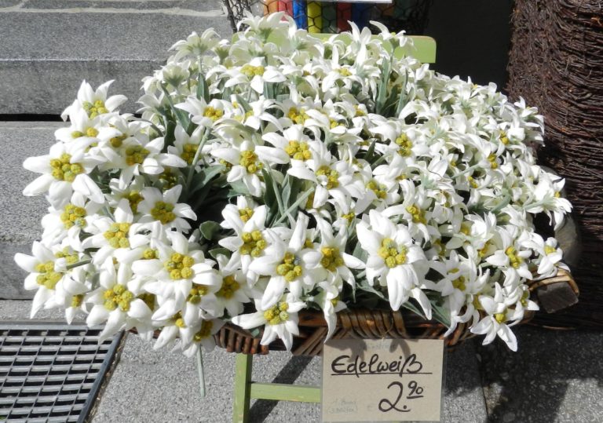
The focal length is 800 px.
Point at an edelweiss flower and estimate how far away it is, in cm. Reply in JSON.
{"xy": [394, 260], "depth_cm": 86.4}
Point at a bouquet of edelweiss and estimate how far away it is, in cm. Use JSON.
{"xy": [294, 194], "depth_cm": 95.5}
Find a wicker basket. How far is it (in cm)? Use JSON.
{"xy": [365, 325], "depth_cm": 92.9}
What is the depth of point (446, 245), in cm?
96.7
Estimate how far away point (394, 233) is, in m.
0.88
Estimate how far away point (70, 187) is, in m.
0.86
